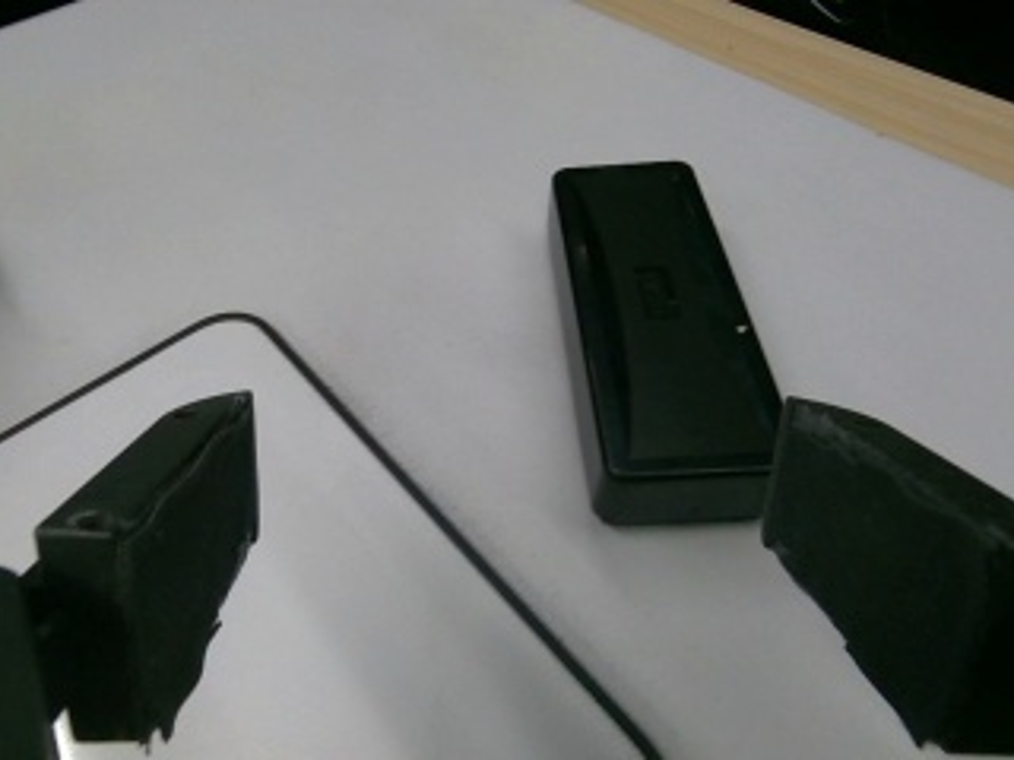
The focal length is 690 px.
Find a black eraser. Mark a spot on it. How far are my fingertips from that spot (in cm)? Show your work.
Where the fingertips would meet: at (496, 432), depth ≈ 11.2 cm
Black eraser: at (673, 387), depth ≈ 18.3 cm
Forward = object depth - fingertip depth = 18.3 - 11.2 = 7.1 cm
Right of the fingertips ≈ 5.3 cm
Down from the fingertips ≈ -0.7 cm
Straight-line distance = √(forward² + right² + down²) = √(7.1² + 5.3² + (-0.7)²) = 8.9 cm
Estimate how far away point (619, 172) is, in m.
0.237
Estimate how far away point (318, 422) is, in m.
0.212
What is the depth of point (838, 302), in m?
0.231
